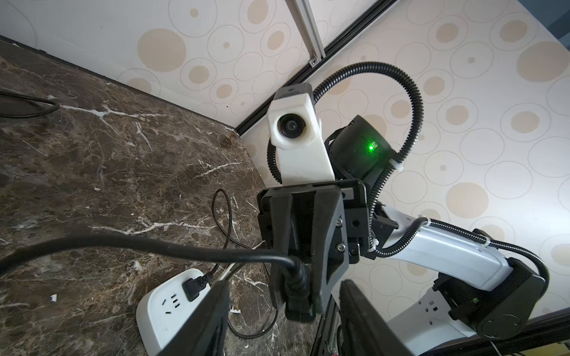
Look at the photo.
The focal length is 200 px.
Input: The white power strip: how far above or below the gripper axis, as the wrist camera sees it?
Output: Looks like 0.170 m down.
Input: The black plug: left or right of the hand?
Output: Easy: left.
Input: lateral delta fingertips to the white power strip
Output: About 0.151 m to the left, I think.
Input: Does the TCP fall short of the black plug after 0.2 m along its heading?
Output: No
